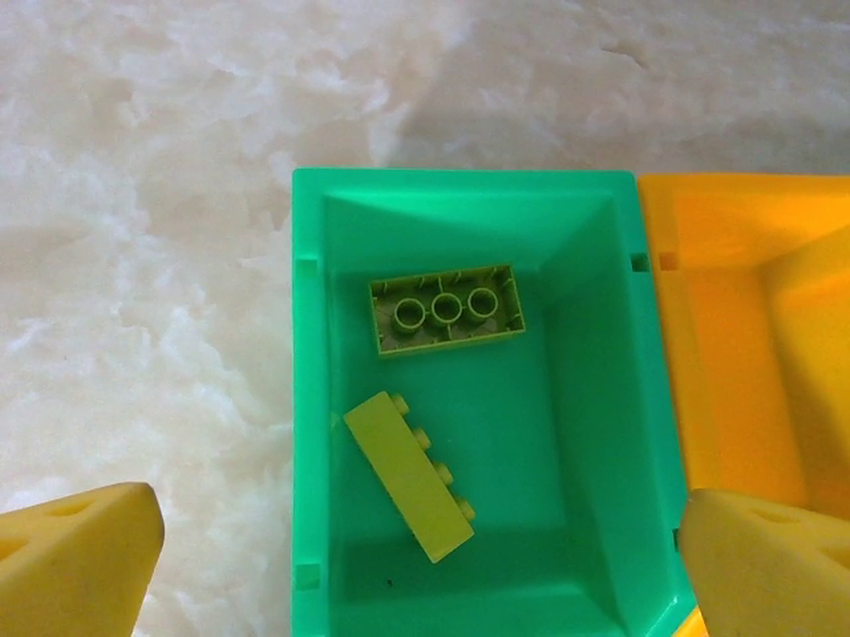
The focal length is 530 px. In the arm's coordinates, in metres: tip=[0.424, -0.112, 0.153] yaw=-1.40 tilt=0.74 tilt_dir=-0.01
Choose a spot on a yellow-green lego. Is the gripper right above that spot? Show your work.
Yellow-green lego: at (438, 516)
Where the gripper would land: (368, 486)
Error right in the picture ≈ 0.025 m
Error up in the picture ≈ -0.010 m
Picture right, in the arm's axes = (cos(yaw), sin(yaw)) = (cos(-1.40), sin(-1.40)) = (0.170, -0.985)
Picture up, in the arm's axes = (-sin(yaw), cos(yaw)) = (0.985, 0.170)
Move = error right × picture right + error up × picture up = 0.025 × (0.170, -0.985) + (-0.010) × (0.985, 0.170) = (-0.006, -0.026) m
Target = tip + move = (0.424, -0.112) + (-0.006, -0.026) = (0.418, -0.138) m
Length of the move = √((-0.006)² + (-0.026)²) = 0.027 m
Lined up (within 0.02 m)? 0.027 ≥ 0.02, so no
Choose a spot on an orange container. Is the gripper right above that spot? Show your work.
Orange container: at (751, 248)
Where the gripper would land: (368, 486)
Error right in the picture ≈ 0.175 m
Error up in the picture ≈ 0.106 m
Picture right, in the arm's axes = (cos(yaw), sin(yaw)) = (cos(-1.40), sin(-1.40)) = (0.170, -0.985)
Picture up, in the arm's axes = (-sin(yaw), cos(yaw)) = (0.985, 0.170)
Move = error right × picture right + error up × picture up = 0.175 × (0.170, -0.985) + 0.106 × (0.985, 0.170) = (0.134, -0.154) m
Target = tip + move = (0.424, -0.112) + (0.134, -0.154) = (0.558, -0.266) m
Length of the move = √(0.134² + (-0.154)²) = 0.204 m
Lined up (within 0.02 m)? 0.204 ≥ 0.02, so no
